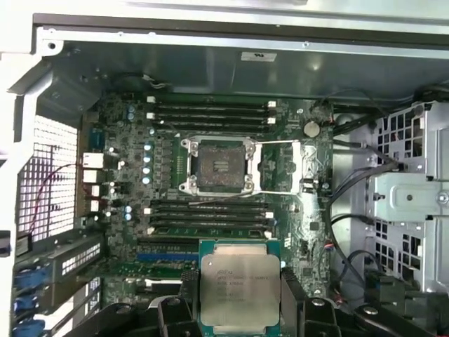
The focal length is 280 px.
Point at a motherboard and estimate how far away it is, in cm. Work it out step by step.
Pixel: (212, 168)
Endpoints: (101, 198), (327, 196)
Size in the image = √((327 - 101)² + (198 - 196)²) = 226 px
Physical size ≈ 28.3 cm
Depth = focal length · physical size / size in the image = 280 · 28.3 / 226 = 35.1 cm
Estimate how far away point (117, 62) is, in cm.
25.9
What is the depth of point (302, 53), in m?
0.216
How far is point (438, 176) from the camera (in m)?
0.279
